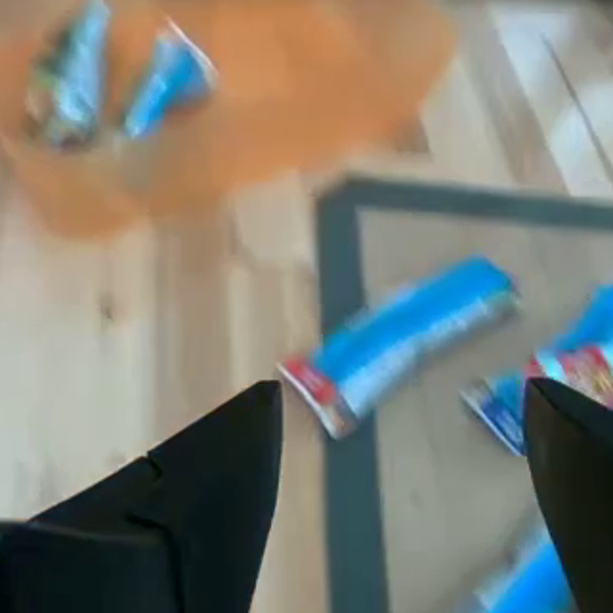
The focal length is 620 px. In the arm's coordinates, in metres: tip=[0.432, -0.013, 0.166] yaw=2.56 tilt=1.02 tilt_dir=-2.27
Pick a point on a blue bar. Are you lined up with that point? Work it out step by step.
Blue bar: at (396, 342)
Going straight down, the gripper lands at: (300, 611)
Error right in the image ≈ 0.036 m
Error up in the image ≈ 0.111 m
Image right, in the arm's axes = (cos(yaw), sin(yaw)) = (cos(2.56), sin(2.56)) = (-0.836, 0.549)
Image up, in the arm's axes = (-sin(yaw), cos(yaw)) = (-0.549, -0.836)
Move = error right × image right + error up × image up = 0.036 × (-0.836, 0.549) + 0.111 × (-0.549, -0.836) = (-0.091, -0.073) m
Goal = tip + move = (0.432, -0.013) + (-0.091, -0.073) = (0.341, -0.086) m
Length of the move = √((-0.091)² + (-0.073)²) = 0.117 m
Lined up (within 0.02 m)? 0.117 ≥ 0.02, so no
